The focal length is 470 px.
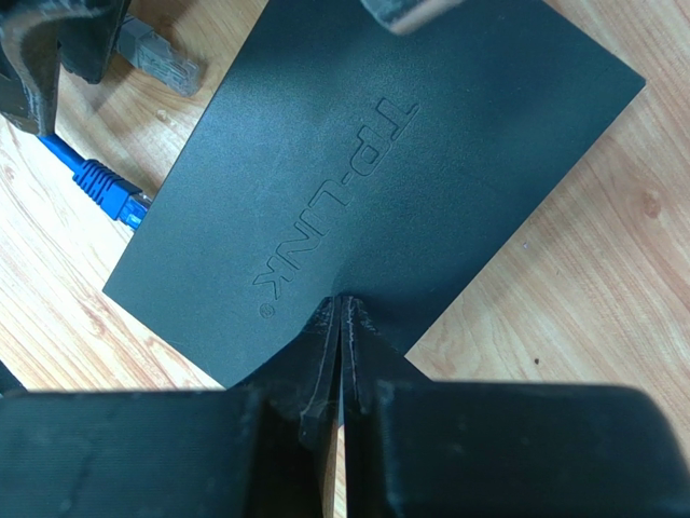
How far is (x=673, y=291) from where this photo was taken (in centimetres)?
15.7

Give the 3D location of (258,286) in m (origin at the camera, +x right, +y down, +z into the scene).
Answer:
(-0.029, 0.009, 0.157)

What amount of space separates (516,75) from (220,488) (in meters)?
0.131

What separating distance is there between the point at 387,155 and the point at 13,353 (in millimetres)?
201

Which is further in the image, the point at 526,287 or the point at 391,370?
the point at 526,287

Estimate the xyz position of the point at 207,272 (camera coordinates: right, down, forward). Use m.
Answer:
(-0.047, 0.005, 0.159)

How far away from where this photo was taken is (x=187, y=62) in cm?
16.3

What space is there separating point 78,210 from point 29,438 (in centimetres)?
18.6

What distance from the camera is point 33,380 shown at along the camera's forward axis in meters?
0.218

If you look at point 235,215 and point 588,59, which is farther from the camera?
point 235,215

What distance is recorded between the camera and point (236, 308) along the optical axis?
0.160 m

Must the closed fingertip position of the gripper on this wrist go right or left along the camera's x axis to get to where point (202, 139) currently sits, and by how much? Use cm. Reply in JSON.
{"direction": "left", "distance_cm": 4.4}

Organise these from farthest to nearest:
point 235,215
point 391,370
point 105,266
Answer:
1. point 105,266
2. point 235,215
3. point 391,370

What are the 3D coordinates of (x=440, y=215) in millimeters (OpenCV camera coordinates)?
(29, -13, 141)

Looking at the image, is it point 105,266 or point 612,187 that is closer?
point 612,187

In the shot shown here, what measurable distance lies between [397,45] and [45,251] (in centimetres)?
17.0

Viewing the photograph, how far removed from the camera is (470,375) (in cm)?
17.7

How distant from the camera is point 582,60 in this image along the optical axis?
0.125 metres

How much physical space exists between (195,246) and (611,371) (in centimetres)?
15.4

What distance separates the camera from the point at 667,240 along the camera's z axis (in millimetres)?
153

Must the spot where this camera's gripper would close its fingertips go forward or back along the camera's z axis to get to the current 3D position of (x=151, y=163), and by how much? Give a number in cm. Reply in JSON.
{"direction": "forward", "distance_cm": 3.1}

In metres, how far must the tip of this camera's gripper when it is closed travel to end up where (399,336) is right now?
0.022

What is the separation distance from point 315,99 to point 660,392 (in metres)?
0.157

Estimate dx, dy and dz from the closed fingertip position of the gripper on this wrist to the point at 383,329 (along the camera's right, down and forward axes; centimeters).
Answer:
(1.4, 0.7, 0.3)

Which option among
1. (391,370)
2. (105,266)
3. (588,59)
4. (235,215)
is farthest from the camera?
(105,266)

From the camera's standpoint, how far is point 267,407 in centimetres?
3.9

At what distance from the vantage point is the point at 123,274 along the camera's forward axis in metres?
0.165
